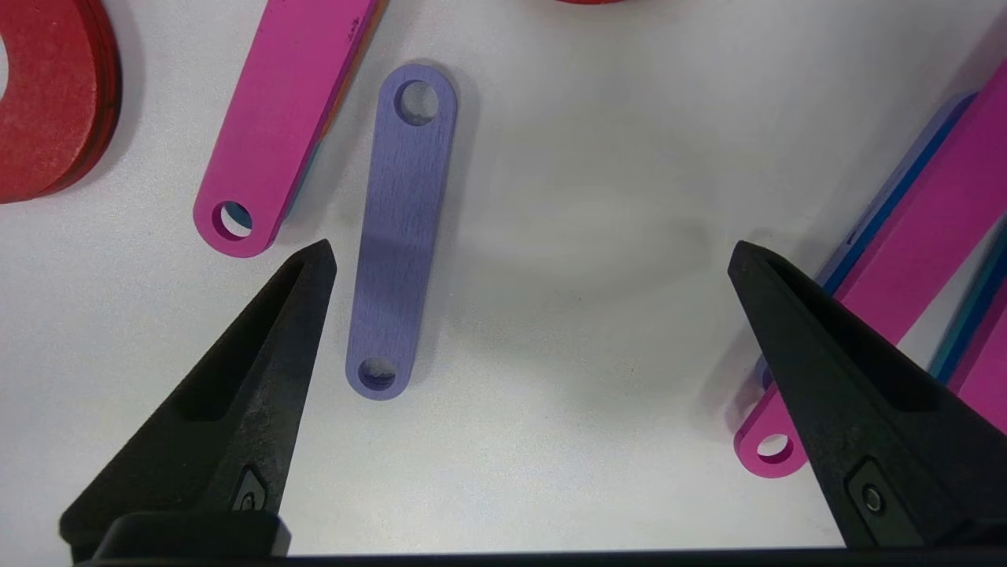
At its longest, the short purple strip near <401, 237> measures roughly 9 cm.
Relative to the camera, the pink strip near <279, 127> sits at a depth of 12 cm.
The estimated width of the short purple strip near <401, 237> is 2 cm.
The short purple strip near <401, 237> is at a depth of 13 cm.
